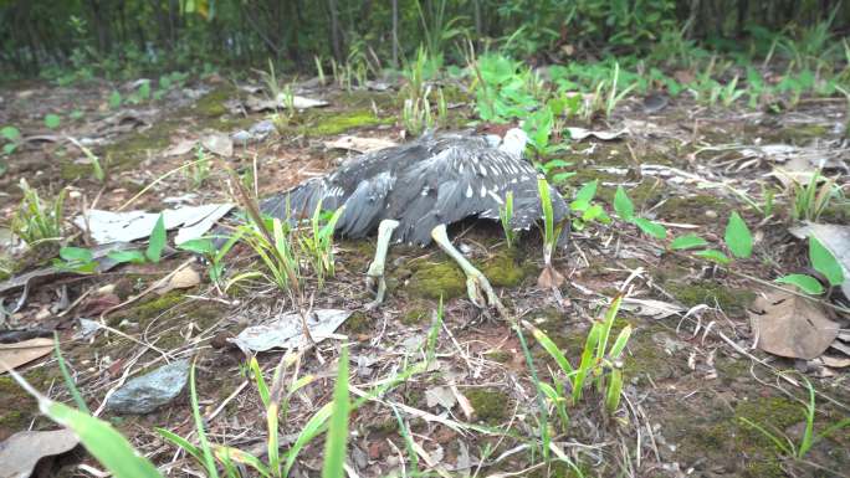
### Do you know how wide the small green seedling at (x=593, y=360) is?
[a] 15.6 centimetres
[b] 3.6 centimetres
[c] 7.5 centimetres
[c]

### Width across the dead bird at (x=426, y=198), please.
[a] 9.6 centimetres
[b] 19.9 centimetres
[b]

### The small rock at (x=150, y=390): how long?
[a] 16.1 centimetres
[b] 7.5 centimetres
[b]

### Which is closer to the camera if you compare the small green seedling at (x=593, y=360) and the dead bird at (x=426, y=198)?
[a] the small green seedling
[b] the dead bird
[a]

